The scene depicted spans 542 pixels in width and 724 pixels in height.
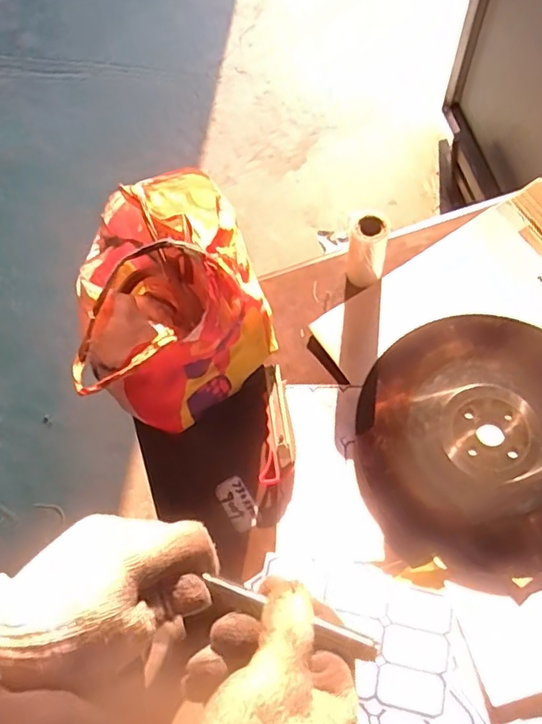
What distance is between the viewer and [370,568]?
2.074 feet

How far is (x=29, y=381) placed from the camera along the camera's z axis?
62.55 inches

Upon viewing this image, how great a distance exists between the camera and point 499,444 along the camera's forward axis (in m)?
0.671

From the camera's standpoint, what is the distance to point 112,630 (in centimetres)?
33.9

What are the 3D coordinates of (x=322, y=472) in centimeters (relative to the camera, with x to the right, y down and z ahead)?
(6.1, 13.1, 68.2)

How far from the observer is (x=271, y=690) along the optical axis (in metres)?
0.318

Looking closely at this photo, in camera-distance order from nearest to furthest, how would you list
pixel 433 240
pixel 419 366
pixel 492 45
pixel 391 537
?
pixel 391 537
pixel 419 366
pixel 433 240
pixel 492 45

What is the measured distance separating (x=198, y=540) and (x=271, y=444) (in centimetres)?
29.9

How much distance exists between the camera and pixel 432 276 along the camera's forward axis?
0.768m

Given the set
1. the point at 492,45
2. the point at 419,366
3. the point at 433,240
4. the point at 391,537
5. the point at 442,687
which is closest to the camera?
the point at 442,687

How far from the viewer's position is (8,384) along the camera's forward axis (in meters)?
1.590

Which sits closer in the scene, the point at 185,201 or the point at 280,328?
the point at 185,201

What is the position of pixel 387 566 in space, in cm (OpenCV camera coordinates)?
(12.8, 22.4, 63.2)

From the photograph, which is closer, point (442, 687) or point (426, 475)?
point (442, 687)

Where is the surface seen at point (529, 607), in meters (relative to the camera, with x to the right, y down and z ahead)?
(0.273, 0.259, 0.606)

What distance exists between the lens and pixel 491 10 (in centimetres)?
161.5

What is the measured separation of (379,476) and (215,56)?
184.5cm

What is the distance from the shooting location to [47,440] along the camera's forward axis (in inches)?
59.72

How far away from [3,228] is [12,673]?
1.750 metres

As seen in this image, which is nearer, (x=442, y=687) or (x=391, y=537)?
(x=442, y=687)

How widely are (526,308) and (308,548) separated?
411 millimetres

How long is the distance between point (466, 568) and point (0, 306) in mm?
1528

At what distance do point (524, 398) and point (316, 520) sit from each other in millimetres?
291
